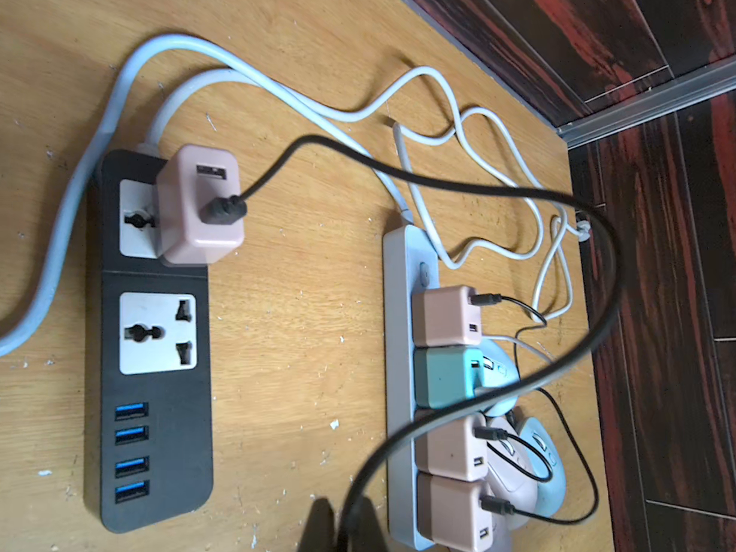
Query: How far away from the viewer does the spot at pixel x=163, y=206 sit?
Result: Approximately 17 cm.
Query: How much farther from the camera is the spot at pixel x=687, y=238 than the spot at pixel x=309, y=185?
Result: Approximately 35 cm.
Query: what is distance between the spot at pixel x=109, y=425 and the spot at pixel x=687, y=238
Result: Approximately 77 cm.
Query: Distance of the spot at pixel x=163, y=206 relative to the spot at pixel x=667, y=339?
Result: Approximately 73 cm.
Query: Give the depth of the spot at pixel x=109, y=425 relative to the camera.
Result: Approximately 16 cm.
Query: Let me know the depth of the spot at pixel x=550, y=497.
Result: Approximately 44 cm.
